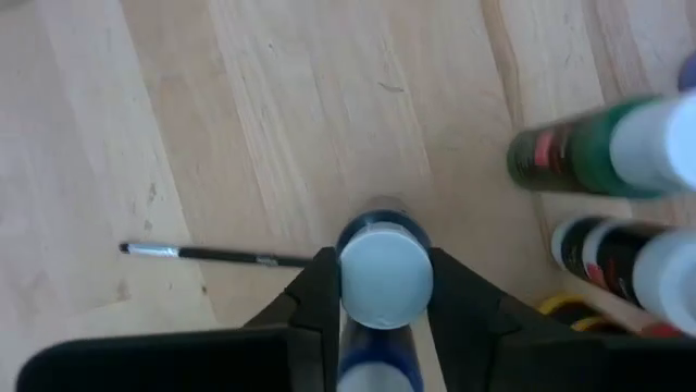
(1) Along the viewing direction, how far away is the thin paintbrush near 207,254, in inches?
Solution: 7.8 in
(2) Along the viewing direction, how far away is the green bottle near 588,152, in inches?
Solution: 4.4 in
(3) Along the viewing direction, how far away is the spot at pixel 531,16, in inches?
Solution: 7.0 in
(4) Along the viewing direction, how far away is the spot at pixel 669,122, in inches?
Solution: 3.4 in
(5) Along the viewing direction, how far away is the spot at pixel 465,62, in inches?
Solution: 7.2 in
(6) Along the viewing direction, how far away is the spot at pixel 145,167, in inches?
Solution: 7.9 in
